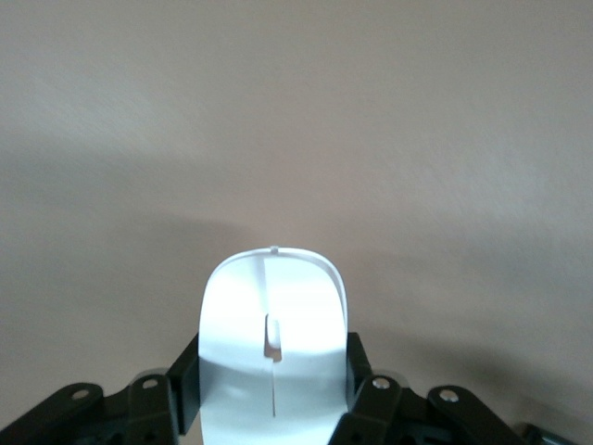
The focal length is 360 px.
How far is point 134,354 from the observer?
0.24m

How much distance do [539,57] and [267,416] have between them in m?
0.26

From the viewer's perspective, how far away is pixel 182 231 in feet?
0.77

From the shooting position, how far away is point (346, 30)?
219mm

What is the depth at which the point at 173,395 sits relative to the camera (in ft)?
0.37

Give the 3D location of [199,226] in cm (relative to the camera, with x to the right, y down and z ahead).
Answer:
(-6.5, 0.0, 23.4)

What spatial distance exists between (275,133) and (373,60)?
0.247ft

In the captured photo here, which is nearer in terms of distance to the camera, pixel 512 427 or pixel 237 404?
pixel 237 404

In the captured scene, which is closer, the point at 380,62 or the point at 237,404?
the point at 237,404

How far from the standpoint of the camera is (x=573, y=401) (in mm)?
251

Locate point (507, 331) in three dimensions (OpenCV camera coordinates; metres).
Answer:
(0.143, 0.072, 0.244)

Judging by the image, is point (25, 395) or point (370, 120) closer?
point (370, 120)

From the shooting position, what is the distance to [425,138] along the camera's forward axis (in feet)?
0.75

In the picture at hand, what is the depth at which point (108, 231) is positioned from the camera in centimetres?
23.4

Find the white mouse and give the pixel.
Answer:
(272, 339)

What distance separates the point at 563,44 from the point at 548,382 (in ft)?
0.73

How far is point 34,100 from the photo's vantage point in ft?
0.73
